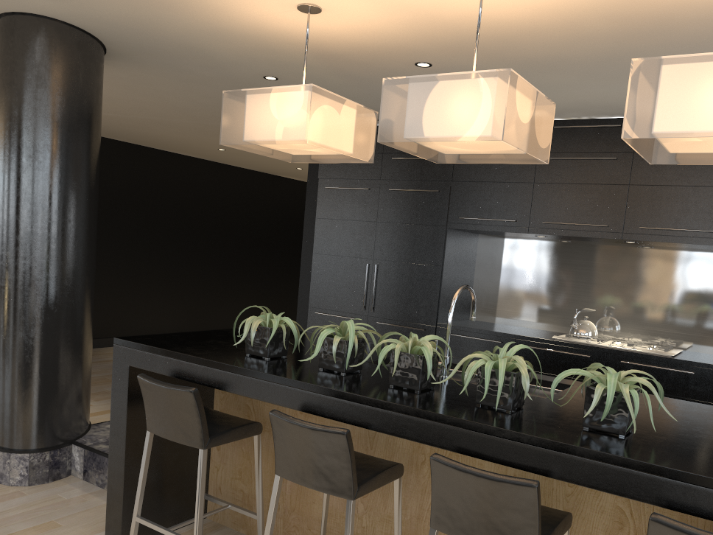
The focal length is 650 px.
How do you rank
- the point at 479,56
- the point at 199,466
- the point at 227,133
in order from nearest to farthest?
the point at 199,466
the point at 227,133
the point at 479,56

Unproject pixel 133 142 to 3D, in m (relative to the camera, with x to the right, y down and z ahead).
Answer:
(-2.95, -1.64, 8.82)

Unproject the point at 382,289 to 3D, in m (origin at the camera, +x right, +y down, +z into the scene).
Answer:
(0.24, 0.21, 5.96)

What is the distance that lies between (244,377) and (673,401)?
73.3 inches

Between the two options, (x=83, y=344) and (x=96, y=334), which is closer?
(x=83, y=344)

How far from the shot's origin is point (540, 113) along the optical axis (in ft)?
8.92

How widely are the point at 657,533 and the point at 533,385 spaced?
1370 millimetres

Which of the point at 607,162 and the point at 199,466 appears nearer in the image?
the point at 199,466

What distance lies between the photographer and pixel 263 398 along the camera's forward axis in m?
2.64

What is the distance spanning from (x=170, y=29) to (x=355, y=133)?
140 centimetres

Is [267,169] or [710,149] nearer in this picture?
[710,149]

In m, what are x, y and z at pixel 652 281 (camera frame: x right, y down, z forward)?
(2.44, 0.11, 5.34)

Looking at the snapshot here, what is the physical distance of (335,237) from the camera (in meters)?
6.27

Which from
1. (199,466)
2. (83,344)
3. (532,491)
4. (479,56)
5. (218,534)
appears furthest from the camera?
(83,344)

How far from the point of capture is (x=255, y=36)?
3.80 meters

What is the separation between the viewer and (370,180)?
6085 mm

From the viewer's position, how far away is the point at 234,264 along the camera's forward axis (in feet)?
34.9

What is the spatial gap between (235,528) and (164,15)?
2795mm

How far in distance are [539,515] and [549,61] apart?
2.69 metres

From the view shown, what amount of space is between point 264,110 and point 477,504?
1.98 metres

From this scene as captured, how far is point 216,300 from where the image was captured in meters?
10.4

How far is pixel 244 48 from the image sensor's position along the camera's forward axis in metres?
4.05

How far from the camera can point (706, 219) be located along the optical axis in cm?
453
